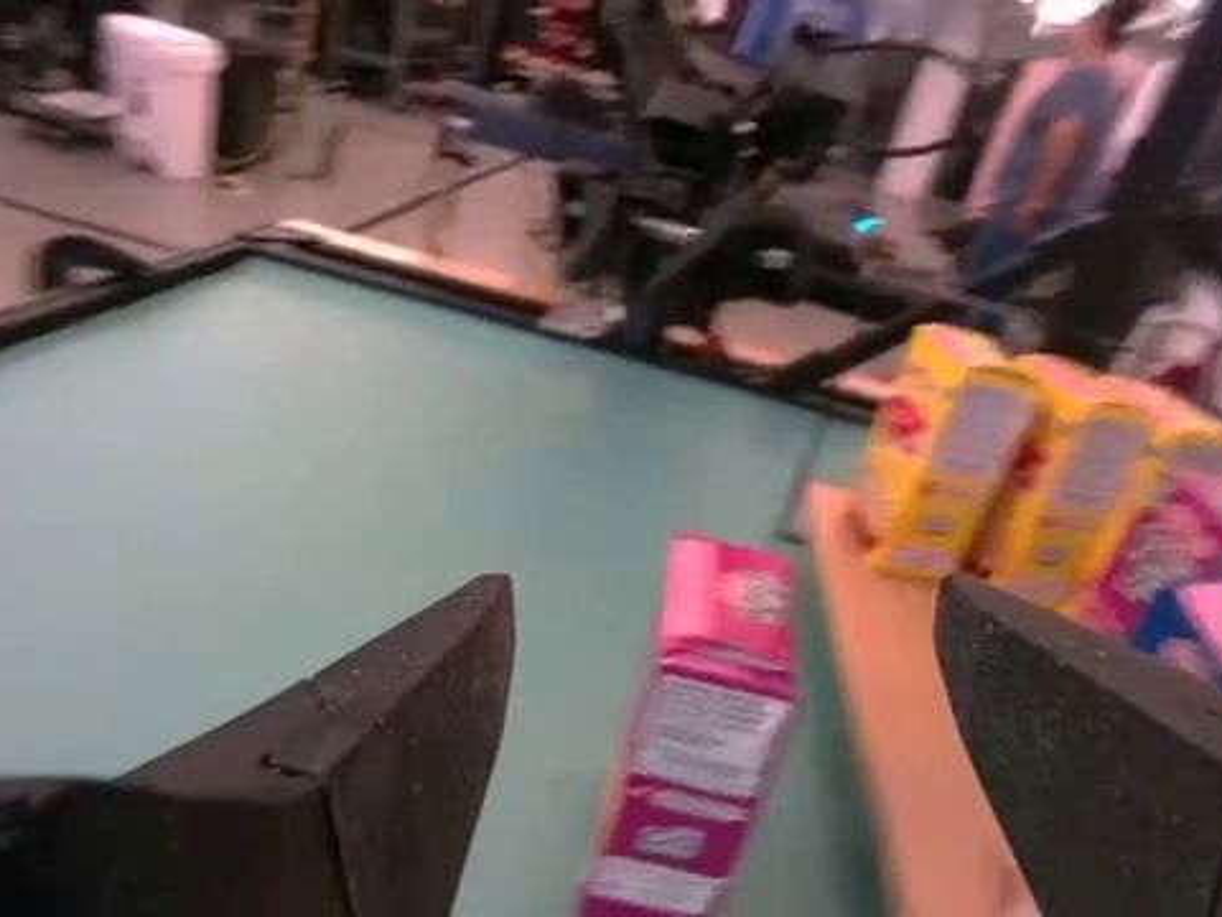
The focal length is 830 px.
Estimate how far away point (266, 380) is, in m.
0.56
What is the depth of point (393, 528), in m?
0.45
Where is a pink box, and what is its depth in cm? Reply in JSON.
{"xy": [709, 727], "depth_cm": 22.5}
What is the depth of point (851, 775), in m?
0.37
